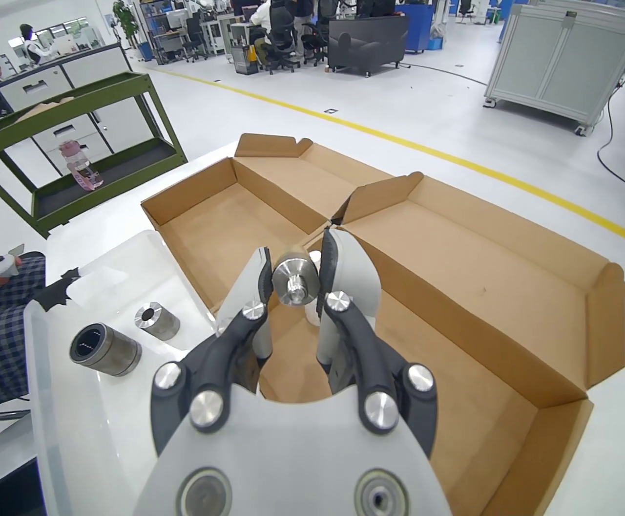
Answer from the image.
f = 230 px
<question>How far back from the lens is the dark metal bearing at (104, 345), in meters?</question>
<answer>0.270</answer>
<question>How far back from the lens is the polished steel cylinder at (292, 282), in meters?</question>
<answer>0.110</answer>
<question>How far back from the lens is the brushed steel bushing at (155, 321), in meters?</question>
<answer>0.303</answer>
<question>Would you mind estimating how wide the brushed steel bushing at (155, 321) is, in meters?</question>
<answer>0.039</answer>
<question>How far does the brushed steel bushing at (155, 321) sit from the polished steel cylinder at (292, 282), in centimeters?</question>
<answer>28.1</answer>
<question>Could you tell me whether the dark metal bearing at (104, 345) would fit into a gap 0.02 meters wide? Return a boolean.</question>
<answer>false</answer>
